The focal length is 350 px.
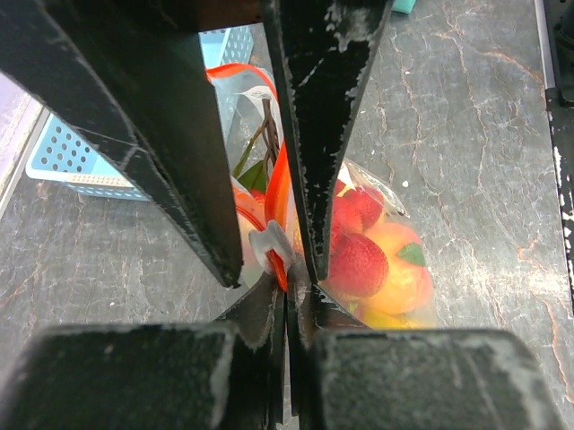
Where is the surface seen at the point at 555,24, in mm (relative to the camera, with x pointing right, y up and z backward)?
(315, 227, -415)

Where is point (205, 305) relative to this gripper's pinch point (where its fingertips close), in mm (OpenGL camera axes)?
(-93, -82, -237)

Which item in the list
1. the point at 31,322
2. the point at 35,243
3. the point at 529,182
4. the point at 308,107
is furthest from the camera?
the point at 35,243

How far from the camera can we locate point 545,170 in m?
0.364

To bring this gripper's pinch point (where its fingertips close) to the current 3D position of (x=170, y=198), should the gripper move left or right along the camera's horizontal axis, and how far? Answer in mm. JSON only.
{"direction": "left", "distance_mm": 24}

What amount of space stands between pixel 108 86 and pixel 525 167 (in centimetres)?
42.0

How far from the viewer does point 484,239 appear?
0.351 m

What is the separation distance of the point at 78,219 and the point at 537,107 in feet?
1.917

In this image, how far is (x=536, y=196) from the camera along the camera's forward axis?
35.6 centimetres

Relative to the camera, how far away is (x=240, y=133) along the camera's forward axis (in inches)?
17.88

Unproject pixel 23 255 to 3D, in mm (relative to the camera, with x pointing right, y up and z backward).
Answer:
(-360, -55, -464)

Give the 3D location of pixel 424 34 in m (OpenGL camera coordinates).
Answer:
(0.176, 0.240, -0.462)

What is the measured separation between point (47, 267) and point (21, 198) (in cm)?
13.0

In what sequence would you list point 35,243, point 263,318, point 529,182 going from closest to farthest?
point 263,318, point 529,182, point 35,243

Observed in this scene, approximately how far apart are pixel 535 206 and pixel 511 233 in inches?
1.55

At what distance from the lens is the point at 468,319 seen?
12.92 inches

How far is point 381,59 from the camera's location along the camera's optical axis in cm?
46.0

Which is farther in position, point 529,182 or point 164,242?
point 164,242

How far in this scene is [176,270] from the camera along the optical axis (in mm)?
409

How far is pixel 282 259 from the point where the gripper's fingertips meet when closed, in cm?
3.5

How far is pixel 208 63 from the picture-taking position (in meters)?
0.517

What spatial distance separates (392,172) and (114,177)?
30.4 cm

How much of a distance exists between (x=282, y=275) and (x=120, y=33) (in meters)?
0.080

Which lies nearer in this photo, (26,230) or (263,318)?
(263,318)

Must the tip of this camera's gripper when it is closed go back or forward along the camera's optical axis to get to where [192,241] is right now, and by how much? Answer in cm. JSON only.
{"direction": "back", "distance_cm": 5.9}

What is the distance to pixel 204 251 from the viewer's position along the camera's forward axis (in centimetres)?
9.3

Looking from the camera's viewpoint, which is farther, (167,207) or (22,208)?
(22,208)
